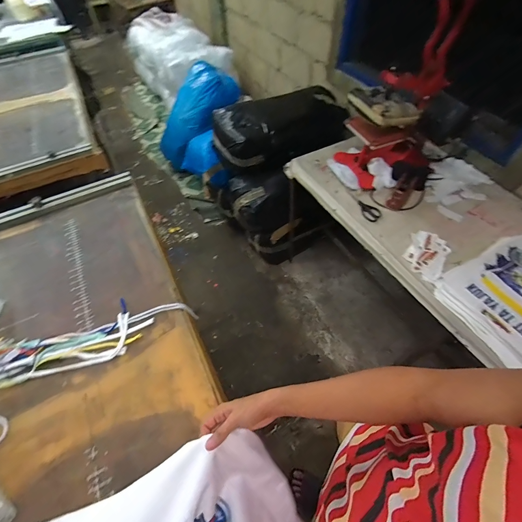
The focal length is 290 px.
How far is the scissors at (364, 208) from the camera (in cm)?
110.9
